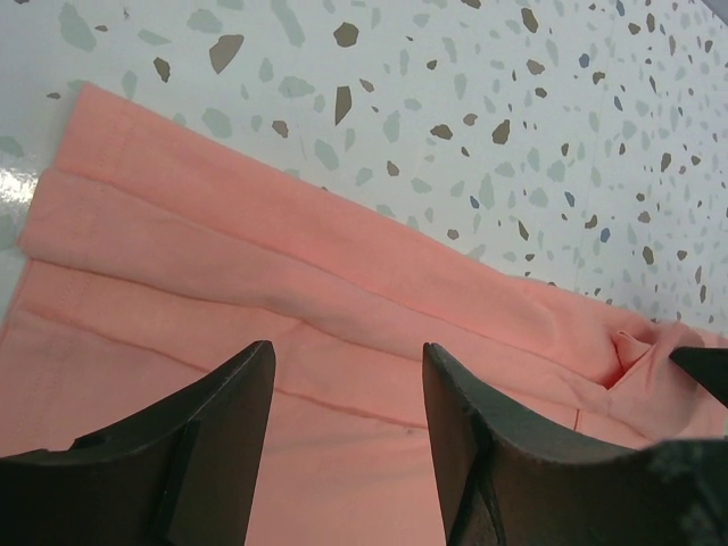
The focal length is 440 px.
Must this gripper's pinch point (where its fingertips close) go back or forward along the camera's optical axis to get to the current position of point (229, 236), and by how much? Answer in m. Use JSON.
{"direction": "forward", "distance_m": 0.095}

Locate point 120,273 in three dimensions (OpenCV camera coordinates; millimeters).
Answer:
(-126, -2, 220)

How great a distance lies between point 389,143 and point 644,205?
0.29m

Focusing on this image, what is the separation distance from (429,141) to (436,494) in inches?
9.85

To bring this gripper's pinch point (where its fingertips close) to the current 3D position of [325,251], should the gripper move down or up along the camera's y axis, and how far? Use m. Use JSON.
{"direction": "up", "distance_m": 0.040}

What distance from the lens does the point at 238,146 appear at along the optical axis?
9.84 inches

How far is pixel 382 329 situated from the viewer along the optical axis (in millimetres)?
288

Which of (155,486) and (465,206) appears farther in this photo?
(465,206)

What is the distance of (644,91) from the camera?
0.43 metres

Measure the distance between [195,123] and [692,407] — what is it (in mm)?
483

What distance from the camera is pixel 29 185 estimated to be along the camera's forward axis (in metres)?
0.20

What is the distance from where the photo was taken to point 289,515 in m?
0.26

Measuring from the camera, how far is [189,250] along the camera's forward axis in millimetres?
234

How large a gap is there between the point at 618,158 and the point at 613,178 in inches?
0.79

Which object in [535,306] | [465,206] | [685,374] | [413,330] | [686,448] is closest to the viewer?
[686,448]

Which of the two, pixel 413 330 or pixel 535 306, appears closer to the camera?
pixel 413 330

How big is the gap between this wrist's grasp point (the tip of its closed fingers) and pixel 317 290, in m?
0.12

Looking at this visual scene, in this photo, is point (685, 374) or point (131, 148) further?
point (685, 374)

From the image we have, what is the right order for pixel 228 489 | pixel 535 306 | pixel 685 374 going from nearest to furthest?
pixel 228 489
pixel 535 306
pixel 685 374

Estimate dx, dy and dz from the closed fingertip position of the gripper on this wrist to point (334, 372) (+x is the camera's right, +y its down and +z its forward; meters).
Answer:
(-0.014, 0.034, 0.124)

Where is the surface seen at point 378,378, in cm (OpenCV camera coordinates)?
(0.4, 6.6, 28.8)

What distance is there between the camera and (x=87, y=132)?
211 mm

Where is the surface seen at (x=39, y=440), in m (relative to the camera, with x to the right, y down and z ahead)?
(-0.156, 0.077, 0.205)

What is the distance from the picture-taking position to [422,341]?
30.3 centimetres

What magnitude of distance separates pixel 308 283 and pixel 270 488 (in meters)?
0.12

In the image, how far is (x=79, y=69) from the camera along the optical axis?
0.700ft

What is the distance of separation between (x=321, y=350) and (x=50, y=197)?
6.25 inches
